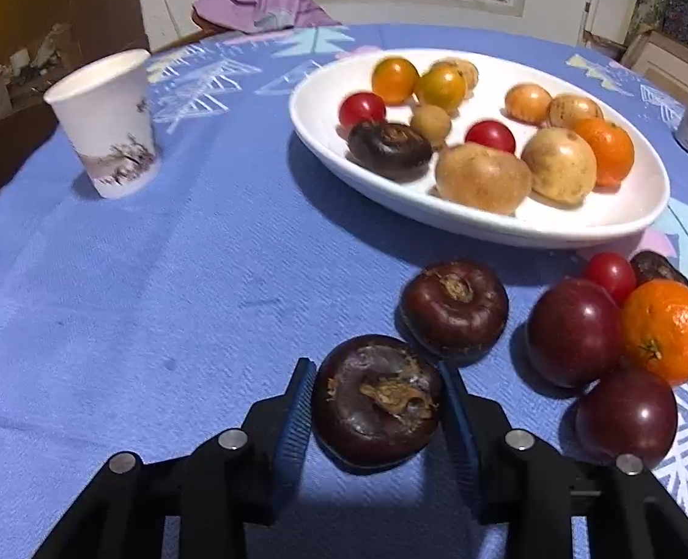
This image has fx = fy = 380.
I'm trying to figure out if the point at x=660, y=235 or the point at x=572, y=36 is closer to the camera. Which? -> the point at x=660, y=235
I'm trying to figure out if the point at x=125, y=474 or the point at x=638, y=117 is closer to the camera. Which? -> the point at x=125, y=474
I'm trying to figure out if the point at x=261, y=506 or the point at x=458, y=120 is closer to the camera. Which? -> the point at x=261, y=506
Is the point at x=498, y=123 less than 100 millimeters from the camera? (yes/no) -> no
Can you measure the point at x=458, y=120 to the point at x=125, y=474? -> 281 millimeters
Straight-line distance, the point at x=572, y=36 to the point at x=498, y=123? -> 1479 millimeters
